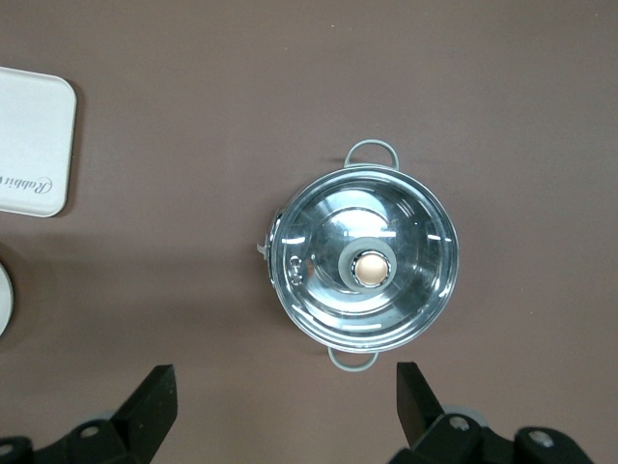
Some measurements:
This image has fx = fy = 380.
The pot at pixel [359, 251] is located 31.7 centimeters from the end effector's fingertips.
